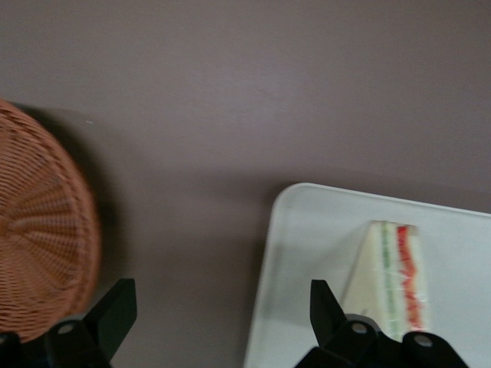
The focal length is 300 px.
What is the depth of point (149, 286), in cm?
36.0
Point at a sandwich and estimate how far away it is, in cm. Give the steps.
Location: (387, 280)
Edge pixels: (346, 285), (425, 276)
Size in the image = √((425 - 346)² + (285 - 276)²) = 80 px
Physical size ≈ 8.2 cm
Depth = focal length · physical size / size in the image = 300 · 8.2 / 80 = 30.8 cm
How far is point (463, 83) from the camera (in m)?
0.299
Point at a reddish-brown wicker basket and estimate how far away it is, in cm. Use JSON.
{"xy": [38, 238], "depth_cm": 34.2}
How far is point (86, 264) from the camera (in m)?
0.299
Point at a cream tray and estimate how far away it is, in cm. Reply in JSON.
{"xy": [322, 231], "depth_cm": 33.2}
